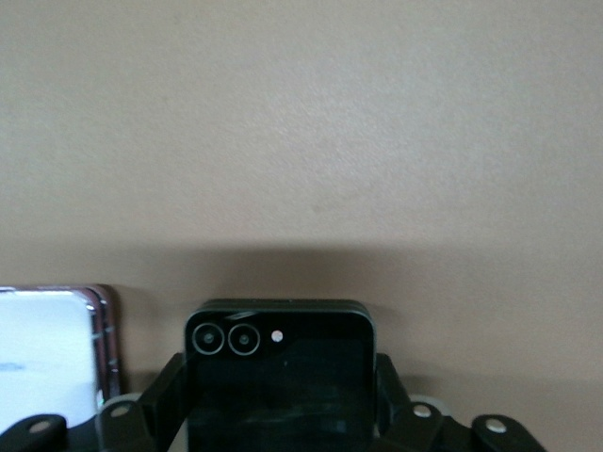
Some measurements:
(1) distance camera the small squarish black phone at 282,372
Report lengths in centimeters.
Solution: around 12.6cm
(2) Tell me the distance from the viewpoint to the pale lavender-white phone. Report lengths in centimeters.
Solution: around 13.9cm
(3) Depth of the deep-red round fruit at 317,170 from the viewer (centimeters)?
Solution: I don't see a deep-red round fruit.
